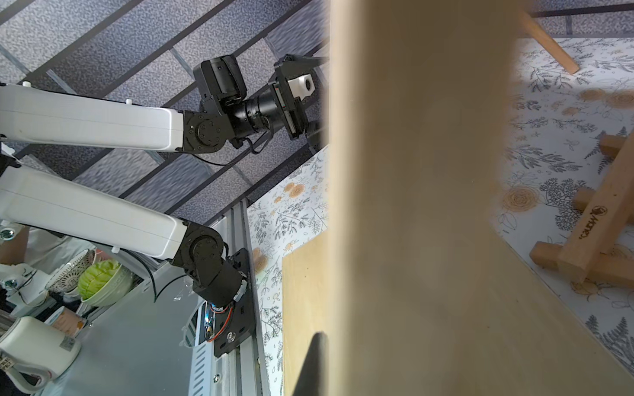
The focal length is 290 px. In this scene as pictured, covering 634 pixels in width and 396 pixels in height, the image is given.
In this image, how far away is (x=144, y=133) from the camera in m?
0.404

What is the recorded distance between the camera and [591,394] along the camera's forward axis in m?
0.202

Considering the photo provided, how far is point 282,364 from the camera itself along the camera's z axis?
0.386 meters

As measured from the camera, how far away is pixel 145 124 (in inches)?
15.94

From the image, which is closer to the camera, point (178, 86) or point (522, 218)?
point (522, 218)

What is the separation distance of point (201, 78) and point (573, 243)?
514 mm

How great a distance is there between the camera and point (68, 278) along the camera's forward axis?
79.5 cm

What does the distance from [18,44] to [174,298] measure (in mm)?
523

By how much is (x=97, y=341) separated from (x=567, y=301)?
0.866 metres

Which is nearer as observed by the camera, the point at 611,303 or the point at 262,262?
the point at 611,303

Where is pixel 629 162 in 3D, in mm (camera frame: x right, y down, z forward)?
(290, -31, 243)

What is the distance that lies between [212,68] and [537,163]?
484 millimetres

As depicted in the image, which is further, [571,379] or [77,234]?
[77,234]

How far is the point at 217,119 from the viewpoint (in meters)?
0.459

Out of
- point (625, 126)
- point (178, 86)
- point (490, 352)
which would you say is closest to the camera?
point (490, 352)

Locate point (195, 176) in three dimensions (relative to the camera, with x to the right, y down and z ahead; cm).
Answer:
(-30.3, -5.4, 75.9)

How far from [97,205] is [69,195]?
28 mm

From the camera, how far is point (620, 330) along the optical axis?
0.705 ft

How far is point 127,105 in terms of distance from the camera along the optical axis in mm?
395

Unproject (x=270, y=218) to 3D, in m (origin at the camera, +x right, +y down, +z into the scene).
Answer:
(-0.096, 0.038, 0.631)

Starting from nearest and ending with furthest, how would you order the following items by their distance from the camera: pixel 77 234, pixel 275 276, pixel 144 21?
pixel 77 234 < pixel 275 276 < pixel 144 21

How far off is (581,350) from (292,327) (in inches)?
12.12

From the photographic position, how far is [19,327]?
65.2 cm
